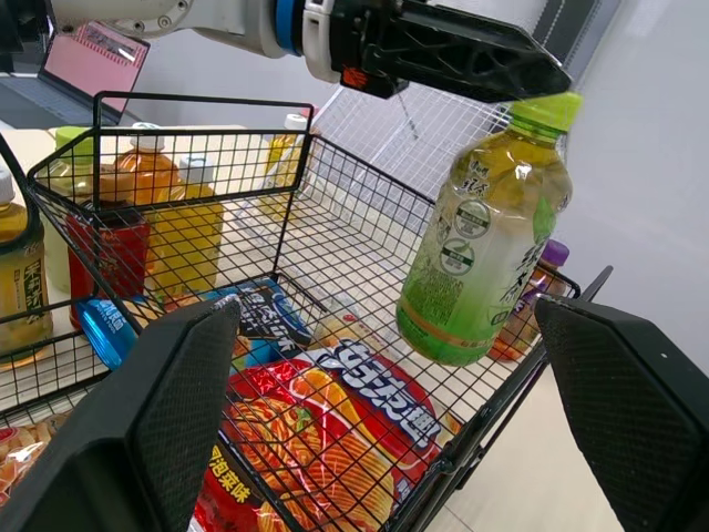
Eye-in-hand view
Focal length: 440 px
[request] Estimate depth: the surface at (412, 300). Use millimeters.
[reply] approximately 250mm
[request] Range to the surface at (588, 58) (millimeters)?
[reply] approximately 657mm
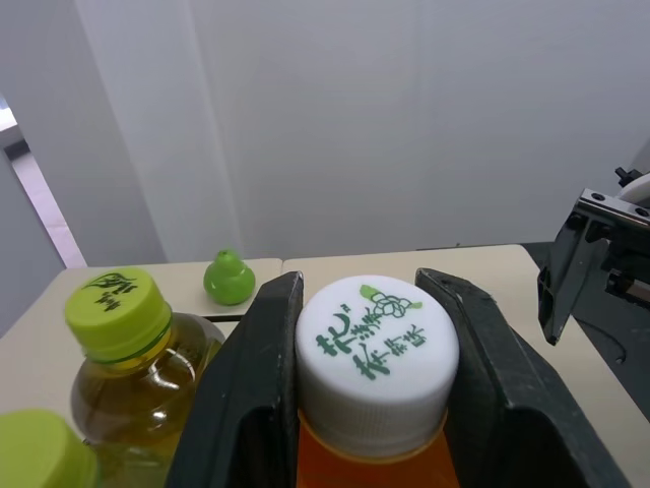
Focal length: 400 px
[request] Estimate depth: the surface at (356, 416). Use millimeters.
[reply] approximately 66mm
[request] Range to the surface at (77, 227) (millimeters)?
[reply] approximately 854mm
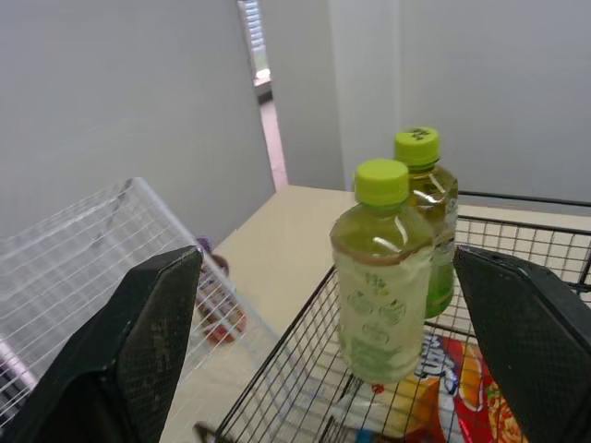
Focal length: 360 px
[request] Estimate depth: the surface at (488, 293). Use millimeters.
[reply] approximately 85mm
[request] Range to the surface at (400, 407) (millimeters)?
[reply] approximately 300mm
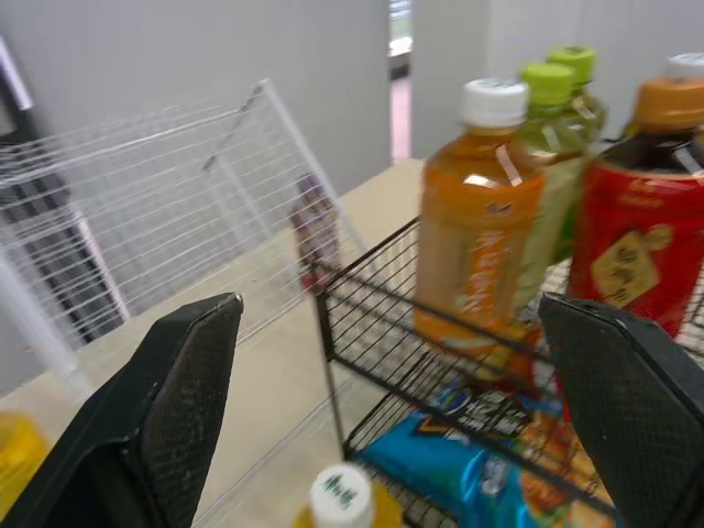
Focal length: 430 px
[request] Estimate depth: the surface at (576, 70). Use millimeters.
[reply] approximately 264mm
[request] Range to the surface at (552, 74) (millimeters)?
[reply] approximately 227mm
